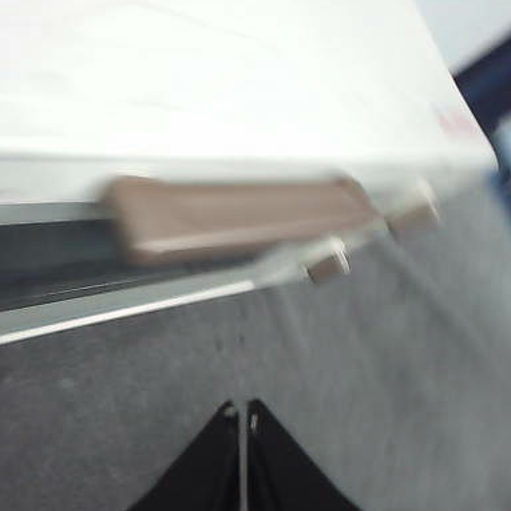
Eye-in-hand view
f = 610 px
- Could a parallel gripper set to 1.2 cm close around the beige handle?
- Nope.
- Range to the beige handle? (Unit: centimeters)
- About 20.9 cm.
